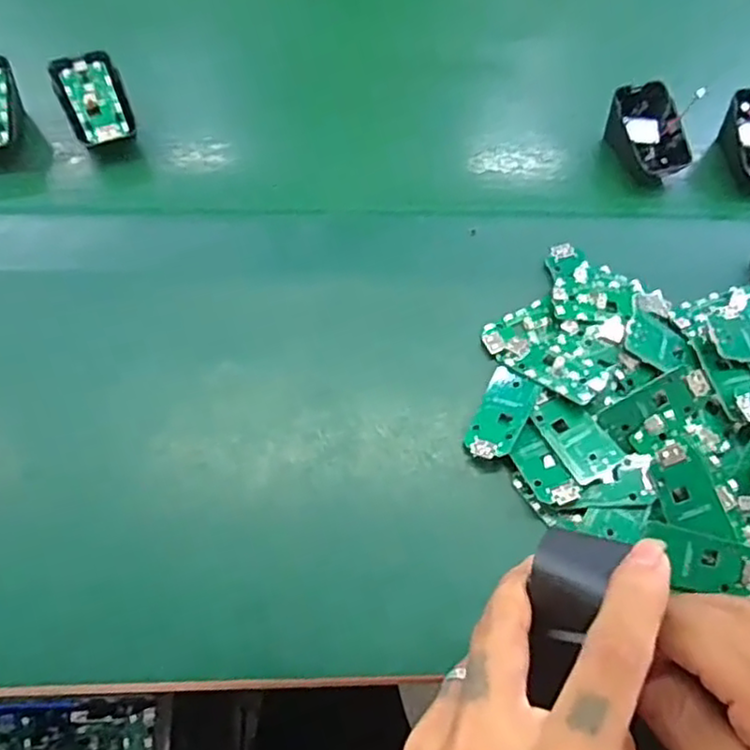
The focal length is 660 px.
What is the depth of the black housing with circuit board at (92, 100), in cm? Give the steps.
Endpoints: (79, 56), (111, 145)
Real span ≈ 6.8 cm
Span in the image = √((111 - 79)² + (145 - 56)²) = 95 px
Depth = focal length × real span / span in the image = 660 × 6.8 / 95 = 47.2 cm
